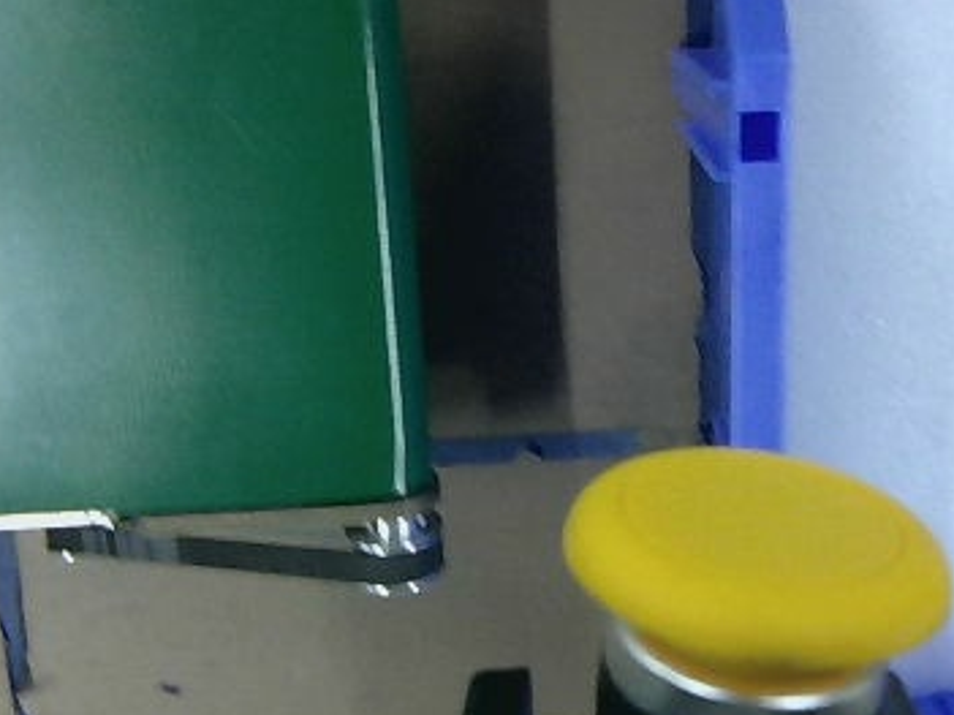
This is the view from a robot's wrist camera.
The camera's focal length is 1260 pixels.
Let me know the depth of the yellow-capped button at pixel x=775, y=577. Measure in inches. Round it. The distance from the camera to the yellow-capped button at pixel x=775, y=577 is 5 in.
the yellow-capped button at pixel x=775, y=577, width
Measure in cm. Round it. Edge to edge, the yellow-capped button at pixel x=775, y=577 spans 4 cm.
